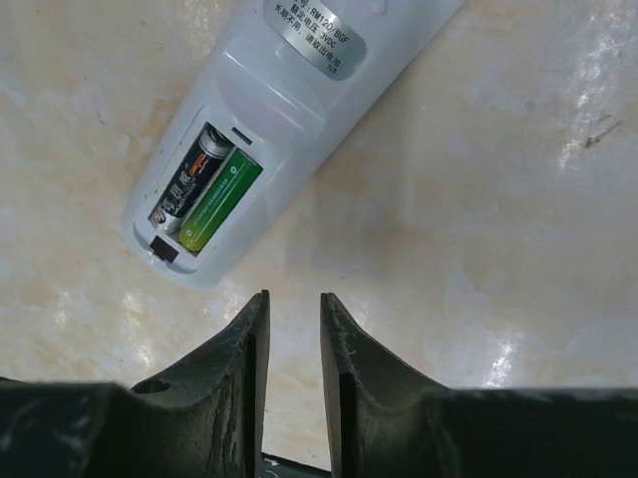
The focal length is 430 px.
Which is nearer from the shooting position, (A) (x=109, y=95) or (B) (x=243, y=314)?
(B) (x=243, y=314)

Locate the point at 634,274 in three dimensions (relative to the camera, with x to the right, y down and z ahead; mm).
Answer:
(98, 11, 135)

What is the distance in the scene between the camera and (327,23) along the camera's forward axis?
104 mm

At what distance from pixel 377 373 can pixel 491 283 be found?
84 mm

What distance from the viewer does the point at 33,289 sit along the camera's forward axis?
217 millimetres

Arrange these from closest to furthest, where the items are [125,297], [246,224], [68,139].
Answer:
[246,224] → [68,139] → [125,297]

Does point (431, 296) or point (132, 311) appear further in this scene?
point (132, 311)

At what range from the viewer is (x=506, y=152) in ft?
0.416

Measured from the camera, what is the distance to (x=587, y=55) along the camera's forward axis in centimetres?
11.0

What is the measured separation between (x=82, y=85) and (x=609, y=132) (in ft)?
0.553

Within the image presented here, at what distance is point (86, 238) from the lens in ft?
0.617

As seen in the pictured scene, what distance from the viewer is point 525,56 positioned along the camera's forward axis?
114 mm

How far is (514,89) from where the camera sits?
0.118 meters

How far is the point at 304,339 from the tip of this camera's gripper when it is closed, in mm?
41

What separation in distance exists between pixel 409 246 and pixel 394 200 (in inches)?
0.70

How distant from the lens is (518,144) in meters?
0.125

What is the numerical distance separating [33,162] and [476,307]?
0.184 meters

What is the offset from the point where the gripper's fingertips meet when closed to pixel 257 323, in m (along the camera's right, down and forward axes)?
(-0.008, 0.001, -0.036)

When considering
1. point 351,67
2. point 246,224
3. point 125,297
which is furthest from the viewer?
point 125,297

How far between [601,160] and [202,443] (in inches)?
4.93

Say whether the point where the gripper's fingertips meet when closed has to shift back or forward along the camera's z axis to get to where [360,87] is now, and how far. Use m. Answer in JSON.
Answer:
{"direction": "back", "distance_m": 0.042}

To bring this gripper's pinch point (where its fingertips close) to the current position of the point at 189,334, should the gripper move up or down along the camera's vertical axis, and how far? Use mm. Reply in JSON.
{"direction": "down", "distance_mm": 24}

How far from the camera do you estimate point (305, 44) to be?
0.107 m

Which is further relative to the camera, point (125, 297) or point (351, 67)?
point (125, 297)

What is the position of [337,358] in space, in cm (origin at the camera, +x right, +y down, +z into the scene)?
(0.4, 2.6, 9.2)

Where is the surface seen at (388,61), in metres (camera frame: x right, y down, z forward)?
(0.016, -0.042, 0.103)

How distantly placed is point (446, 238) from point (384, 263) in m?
0.024
